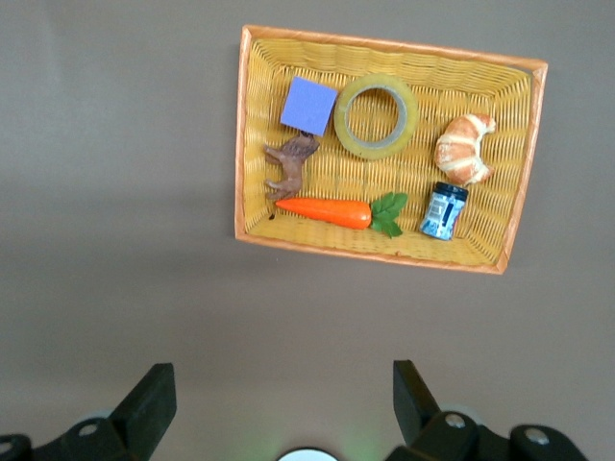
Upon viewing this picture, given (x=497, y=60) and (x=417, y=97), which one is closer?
(x=497, y=60)

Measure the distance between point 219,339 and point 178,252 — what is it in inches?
6.49

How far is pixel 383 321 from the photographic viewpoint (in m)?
0.61

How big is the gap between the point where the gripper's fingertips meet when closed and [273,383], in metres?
0.53

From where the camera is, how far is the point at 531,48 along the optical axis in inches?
20.35

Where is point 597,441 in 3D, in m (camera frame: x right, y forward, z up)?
(0.504, 0.649, -0.367)

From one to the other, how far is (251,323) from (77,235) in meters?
0.32

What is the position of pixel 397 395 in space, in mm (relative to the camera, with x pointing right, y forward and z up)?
(34, 142, -63)

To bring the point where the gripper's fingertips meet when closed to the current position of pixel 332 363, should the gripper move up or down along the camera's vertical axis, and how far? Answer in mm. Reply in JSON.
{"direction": "down", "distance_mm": 165}

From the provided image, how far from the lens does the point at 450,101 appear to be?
535mm

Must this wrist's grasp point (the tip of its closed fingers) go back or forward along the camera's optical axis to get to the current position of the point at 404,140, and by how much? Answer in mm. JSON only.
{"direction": "forward", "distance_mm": 345}

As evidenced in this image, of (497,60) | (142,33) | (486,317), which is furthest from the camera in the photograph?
(486,317)

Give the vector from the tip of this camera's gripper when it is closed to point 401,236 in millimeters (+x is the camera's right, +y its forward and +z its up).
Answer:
(150, 402, 53)

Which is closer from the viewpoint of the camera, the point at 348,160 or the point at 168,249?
the point at 348,160

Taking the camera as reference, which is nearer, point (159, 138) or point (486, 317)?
point (159, 138)

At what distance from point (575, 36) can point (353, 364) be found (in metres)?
0.59

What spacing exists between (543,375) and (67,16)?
3.061 feet

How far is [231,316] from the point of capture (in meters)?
0.62

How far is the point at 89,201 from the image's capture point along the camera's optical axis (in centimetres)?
58.9

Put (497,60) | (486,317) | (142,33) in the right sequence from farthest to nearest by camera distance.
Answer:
(486,317) > (142,33) > (497,60)

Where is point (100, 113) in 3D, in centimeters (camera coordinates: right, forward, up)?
(-31.8, 55.9, 18.0)

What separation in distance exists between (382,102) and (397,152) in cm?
7.5

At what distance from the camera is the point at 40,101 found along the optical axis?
1.830 ft

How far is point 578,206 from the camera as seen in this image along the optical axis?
1.845 ft

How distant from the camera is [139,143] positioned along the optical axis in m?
0.57

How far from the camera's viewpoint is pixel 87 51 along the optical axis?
54.0 centimetres

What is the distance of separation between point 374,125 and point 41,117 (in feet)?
1.66
